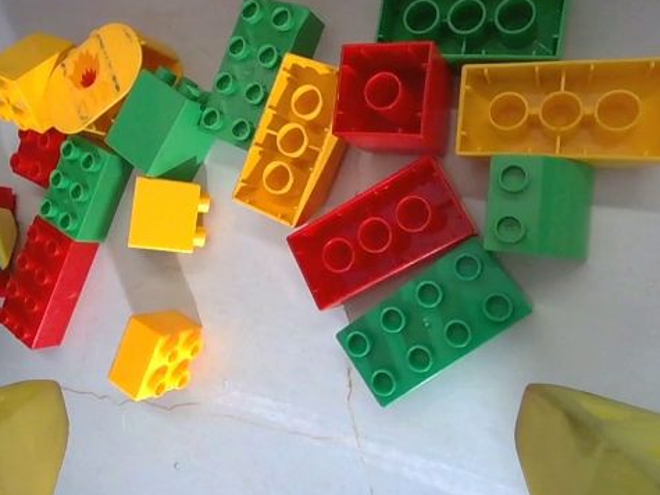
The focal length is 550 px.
To pan the camera from the long red brick at (46,285) toward the orange cube at (156,352), which way should it not turn, left or right?
1. right
2. left
Answer: 2
Suppose the orange cube at (156,352) is moved to where the long red brick at (46,285) now sits. Which way does it go in the image, right or left?
1. right
2. left
Answer: 2
